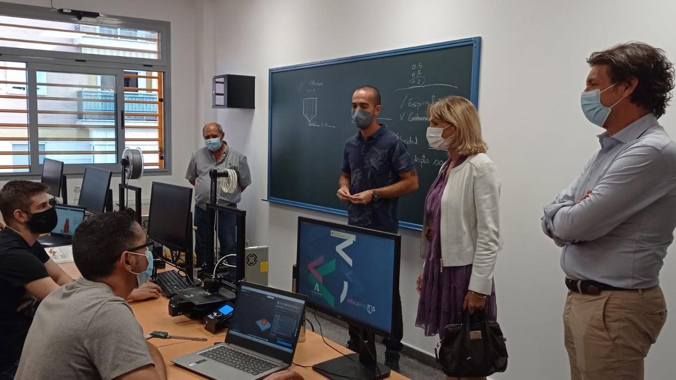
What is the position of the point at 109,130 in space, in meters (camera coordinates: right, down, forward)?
(-2.54, -0.66, 5.94)

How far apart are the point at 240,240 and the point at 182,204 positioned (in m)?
0.60

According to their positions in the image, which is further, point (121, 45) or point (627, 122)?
point (121, 45)

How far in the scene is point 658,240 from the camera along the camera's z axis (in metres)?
1.74

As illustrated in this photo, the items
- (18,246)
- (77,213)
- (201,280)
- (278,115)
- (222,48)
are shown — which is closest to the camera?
(18,246)

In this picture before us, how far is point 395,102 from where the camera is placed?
362 cm

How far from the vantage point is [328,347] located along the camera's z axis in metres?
1.96

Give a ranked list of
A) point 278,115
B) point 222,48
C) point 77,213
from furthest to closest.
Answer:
point 222,48 → point 278,115 → point 77,213

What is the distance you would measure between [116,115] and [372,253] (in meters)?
5.03

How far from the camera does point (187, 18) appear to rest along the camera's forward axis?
6.14 m

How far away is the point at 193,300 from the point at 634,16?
2.35 meters

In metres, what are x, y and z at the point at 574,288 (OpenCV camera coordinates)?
(0.84, 0.35, 1.90)

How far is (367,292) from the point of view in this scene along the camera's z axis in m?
1.73

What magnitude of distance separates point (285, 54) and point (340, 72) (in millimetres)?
915

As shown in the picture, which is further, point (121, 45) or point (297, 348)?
point (121, 45)

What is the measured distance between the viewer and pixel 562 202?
1.96 m

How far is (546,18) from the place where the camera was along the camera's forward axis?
2.79 m

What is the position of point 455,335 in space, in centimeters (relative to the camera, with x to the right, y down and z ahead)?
(46, 57, 207)

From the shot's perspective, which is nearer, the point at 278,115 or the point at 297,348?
the point at 297,348

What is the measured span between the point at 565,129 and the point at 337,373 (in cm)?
178

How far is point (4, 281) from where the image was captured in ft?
6.98

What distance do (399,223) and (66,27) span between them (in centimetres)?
421

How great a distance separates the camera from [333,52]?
4.25 meters
